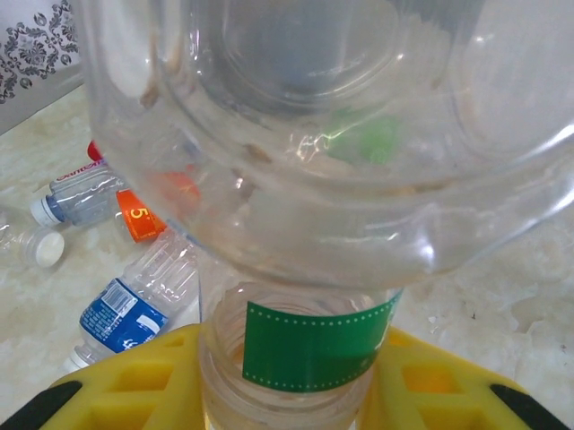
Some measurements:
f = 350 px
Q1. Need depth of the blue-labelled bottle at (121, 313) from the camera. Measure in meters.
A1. Its depth is about 0.297m.

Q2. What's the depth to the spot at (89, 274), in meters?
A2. The spot at (89, 274) sits about 0.378m away.

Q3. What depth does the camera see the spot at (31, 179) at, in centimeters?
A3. Somewhere near 43.4cm.

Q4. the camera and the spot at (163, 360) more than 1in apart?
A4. Yes.

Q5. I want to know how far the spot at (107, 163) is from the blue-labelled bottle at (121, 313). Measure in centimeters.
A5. The distance is about 17.8cm.

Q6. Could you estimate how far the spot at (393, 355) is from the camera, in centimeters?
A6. The camera is 7.4cm from the spot at (393, 355).

